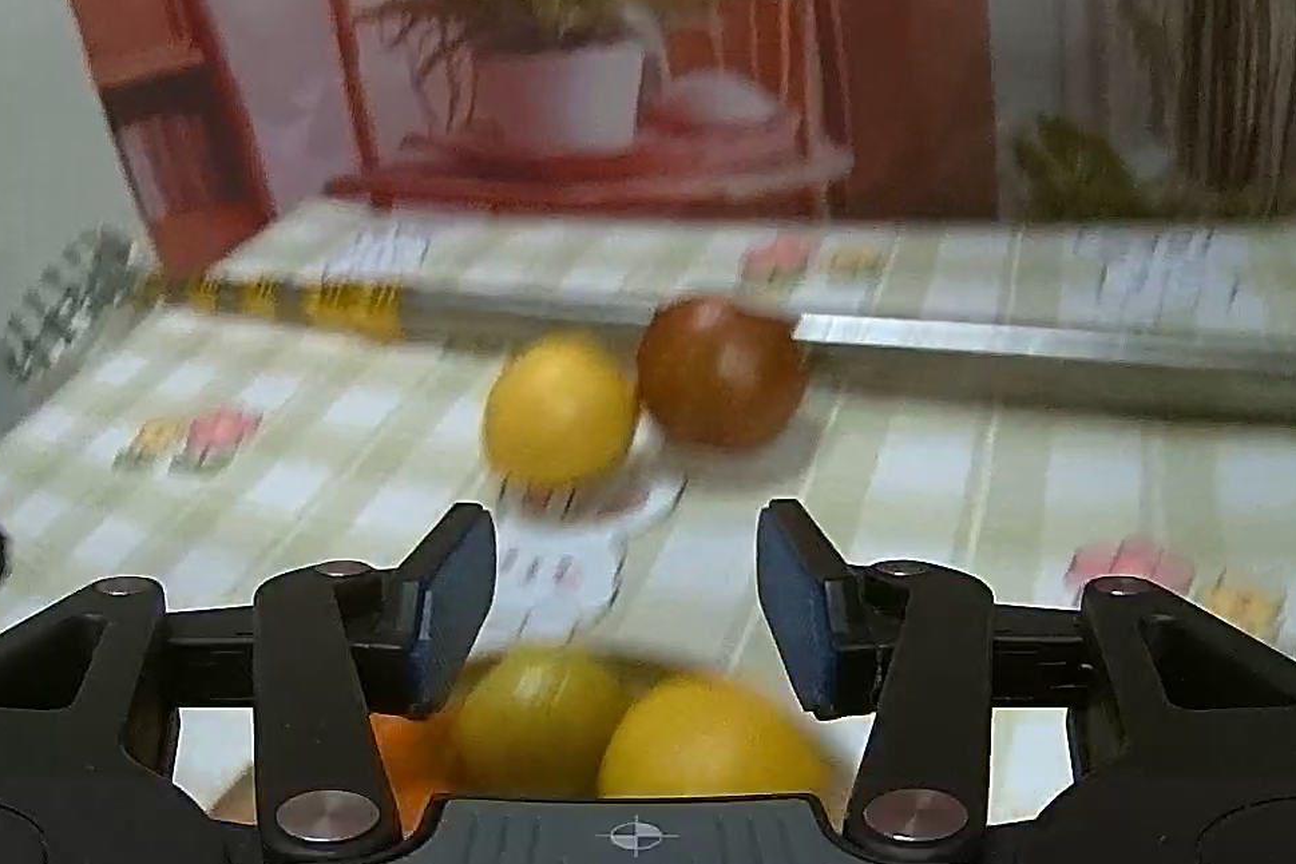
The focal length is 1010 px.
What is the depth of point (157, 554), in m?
0.409
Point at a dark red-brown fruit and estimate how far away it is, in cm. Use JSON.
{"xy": [721, 375], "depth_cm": 37.0}
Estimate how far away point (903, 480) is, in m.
0.361
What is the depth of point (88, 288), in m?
0.672
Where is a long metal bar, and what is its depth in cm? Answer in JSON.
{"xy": [1207, 359], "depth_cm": 34.0}
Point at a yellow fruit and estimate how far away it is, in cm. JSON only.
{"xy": [561, 412], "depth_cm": 37.4}
